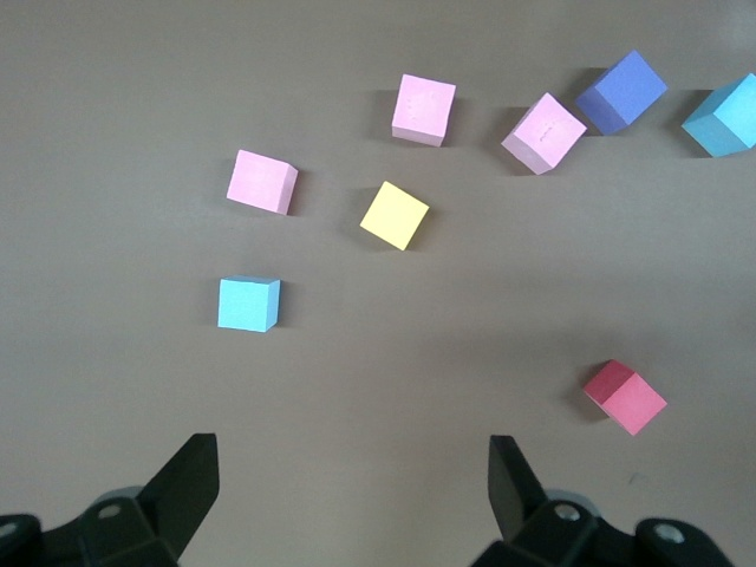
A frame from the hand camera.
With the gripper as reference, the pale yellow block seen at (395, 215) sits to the right.
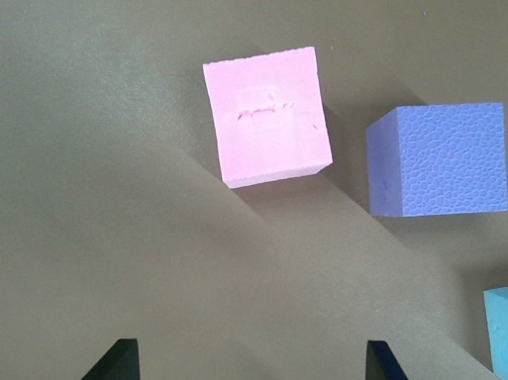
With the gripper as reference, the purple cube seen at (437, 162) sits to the right.
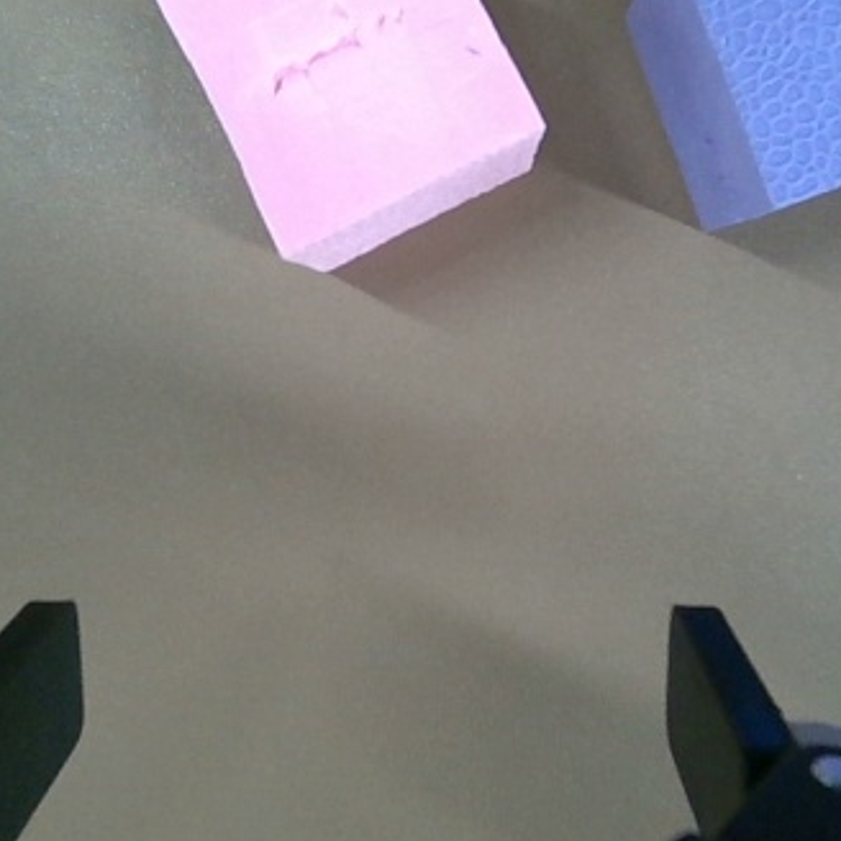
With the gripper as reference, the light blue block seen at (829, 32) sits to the right.
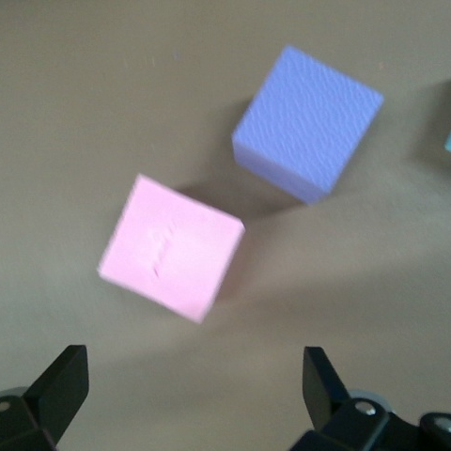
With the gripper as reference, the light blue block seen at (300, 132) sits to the right.
